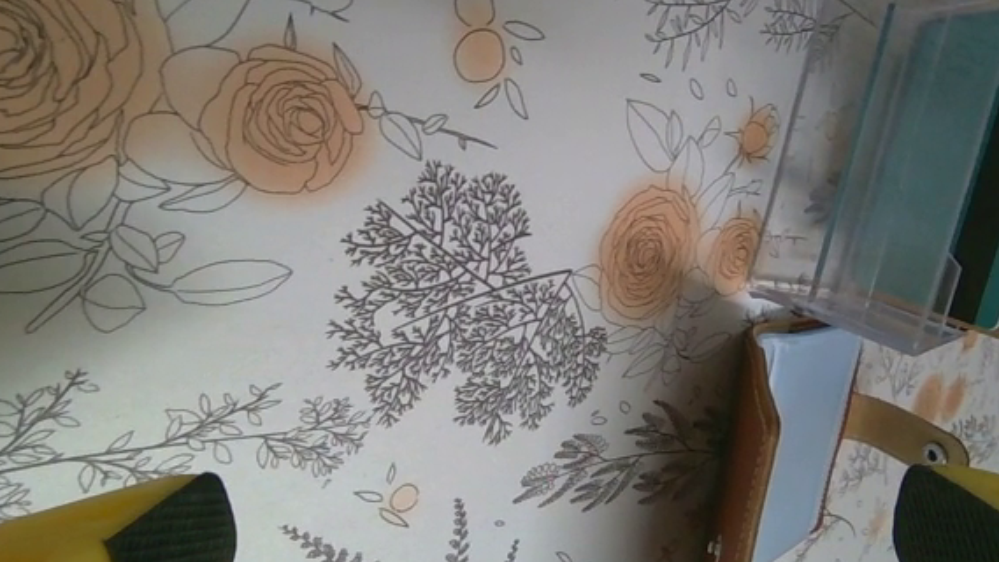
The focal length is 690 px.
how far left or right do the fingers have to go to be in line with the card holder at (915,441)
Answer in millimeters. Right by 133 mm
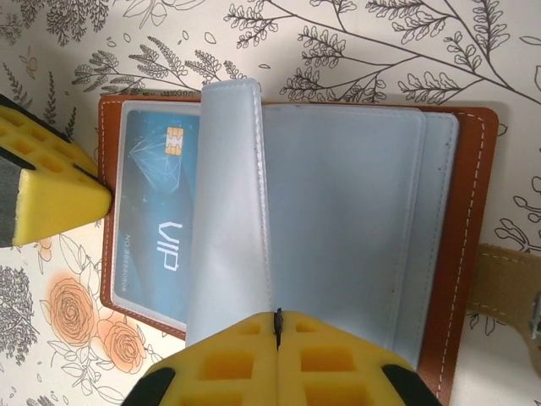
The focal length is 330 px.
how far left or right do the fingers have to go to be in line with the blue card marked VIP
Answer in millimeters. Left by 51 mm
